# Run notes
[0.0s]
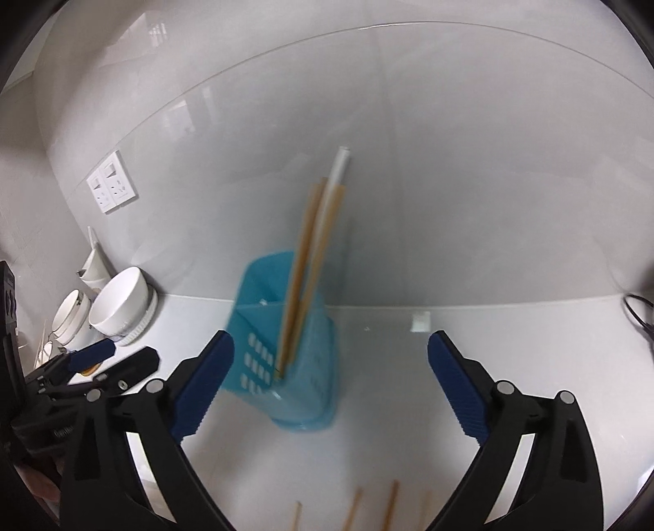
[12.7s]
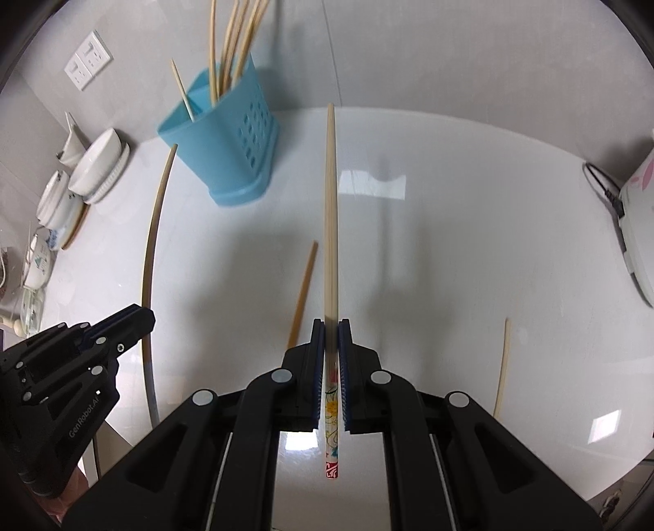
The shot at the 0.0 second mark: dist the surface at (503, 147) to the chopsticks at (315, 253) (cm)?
19 cm

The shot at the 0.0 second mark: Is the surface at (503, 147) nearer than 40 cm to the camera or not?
yes

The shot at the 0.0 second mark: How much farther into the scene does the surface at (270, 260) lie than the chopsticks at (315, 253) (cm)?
8 cm

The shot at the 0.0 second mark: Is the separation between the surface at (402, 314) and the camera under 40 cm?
yes

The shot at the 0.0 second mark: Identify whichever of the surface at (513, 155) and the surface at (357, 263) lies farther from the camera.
the surface at (357, 263)

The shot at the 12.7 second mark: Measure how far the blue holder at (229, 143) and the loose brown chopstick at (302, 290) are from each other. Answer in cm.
16 cm

